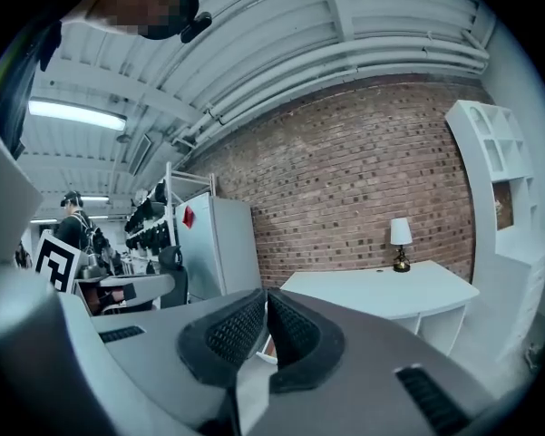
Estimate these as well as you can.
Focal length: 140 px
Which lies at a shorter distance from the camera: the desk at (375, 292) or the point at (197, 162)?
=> The desk at (375, 292)
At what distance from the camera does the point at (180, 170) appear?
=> ~210.0 cm
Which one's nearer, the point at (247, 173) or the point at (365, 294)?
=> The point at (365, 294)
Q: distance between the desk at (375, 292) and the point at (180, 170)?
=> ~298.5 cm
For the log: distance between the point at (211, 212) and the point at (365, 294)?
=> ~112.7 cm
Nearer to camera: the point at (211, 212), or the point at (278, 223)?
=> The point at (211, 212)
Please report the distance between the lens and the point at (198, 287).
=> ~99.6 cm
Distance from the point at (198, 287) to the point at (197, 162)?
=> ~179.5 cm
